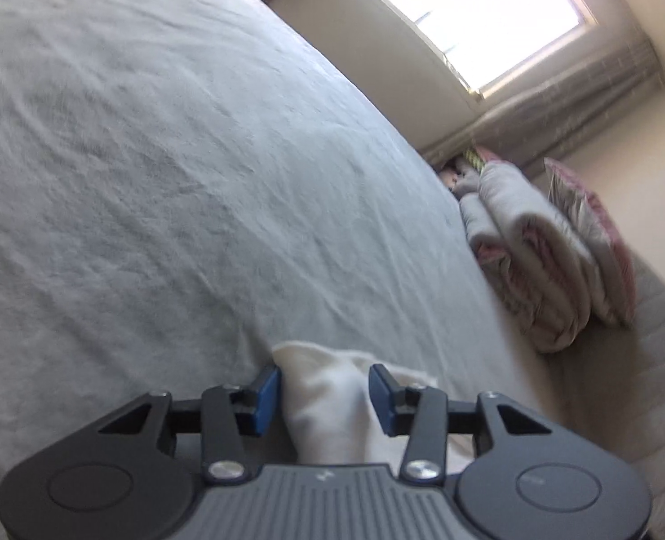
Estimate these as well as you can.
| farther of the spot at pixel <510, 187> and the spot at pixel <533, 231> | the spot at pixel <510, 187> |
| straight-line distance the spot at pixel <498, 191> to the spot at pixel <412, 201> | 0.542 m |
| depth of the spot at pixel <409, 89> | 1.953 m |
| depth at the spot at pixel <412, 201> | 0.619 m |
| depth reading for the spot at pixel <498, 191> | 0.977 m |
